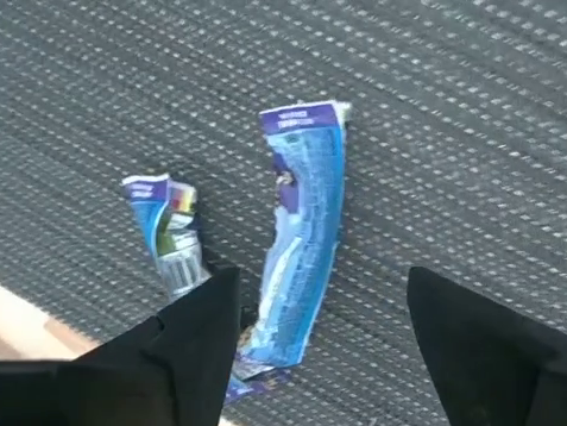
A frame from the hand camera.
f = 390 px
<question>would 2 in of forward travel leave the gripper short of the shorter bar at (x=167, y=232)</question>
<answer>Yes.</answer>
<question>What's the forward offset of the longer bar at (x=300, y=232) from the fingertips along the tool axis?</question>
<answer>1.9 in.</answer>
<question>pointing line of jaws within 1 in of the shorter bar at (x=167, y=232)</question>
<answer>No.</answer>
